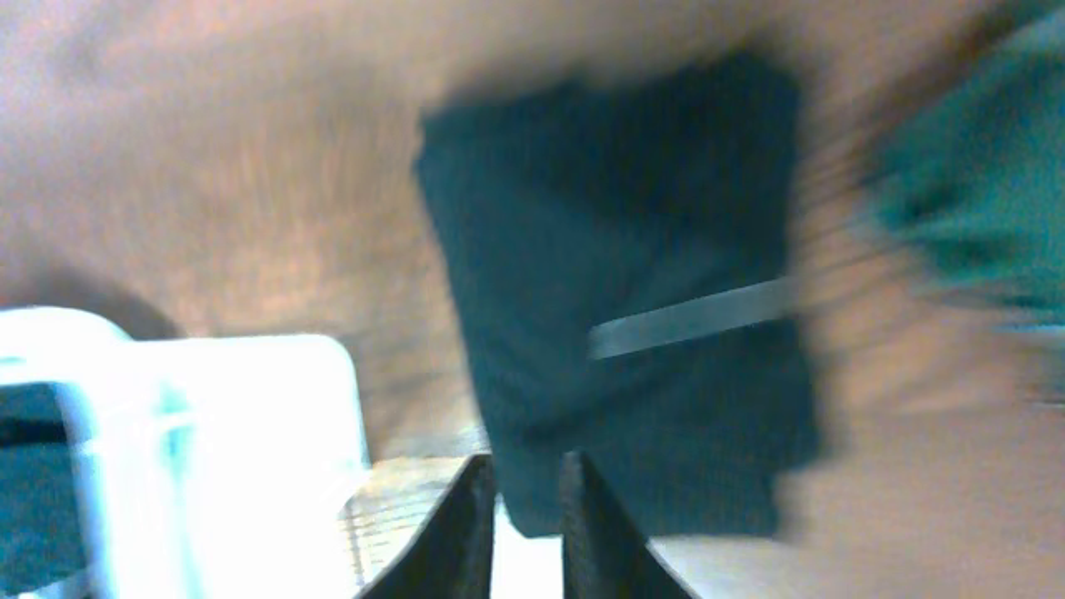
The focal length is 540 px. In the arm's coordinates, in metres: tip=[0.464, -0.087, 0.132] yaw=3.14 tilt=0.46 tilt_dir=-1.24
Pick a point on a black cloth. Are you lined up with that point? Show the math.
Black cloth: at (604, 193)
Going straight down, the gripper lands at: (583, 378)
Gap right in the picture ≈ 0.009 m
Gap up in the picture ≈ 0.080 m
Picture right, in the arm's axes = (cos(yaw), sin(yaw)) = (cos(3.14), sin(3.14)) = (-1.000, 0.002)
Picture up, in the arm's axes = (-sin(yaw), cos(yaw)) = (-0.002, -1.000)
Move = gap right × picture right + gap up × picture up = 0.009 × (-1.000, 0.002) + 0.080 × (-0.002, -1.000) = (-0.009, -0.080) m
Goal = tip + move = (0.464, -0.087) + (-0.009, -0.080) = (0.455, -0.167) m
Length of the move = √((-0.009)² + (-0.080)²) = 0.081 m
Lined up (within 0.02 m)? 0.081 ≥ 0.02, so no
